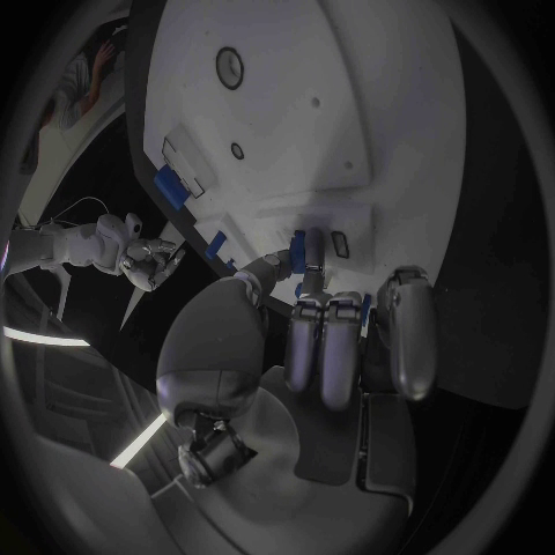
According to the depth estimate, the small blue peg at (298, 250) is 12 cm from the camera.
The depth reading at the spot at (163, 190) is 19 cm.
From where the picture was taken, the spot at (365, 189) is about 8 cm away.
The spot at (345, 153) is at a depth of 7 cm.
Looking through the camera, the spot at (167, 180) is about 19 cm away.
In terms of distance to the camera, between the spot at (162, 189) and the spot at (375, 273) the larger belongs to the spot at (162, 189).
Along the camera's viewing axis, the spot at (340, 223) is 10 cm out.
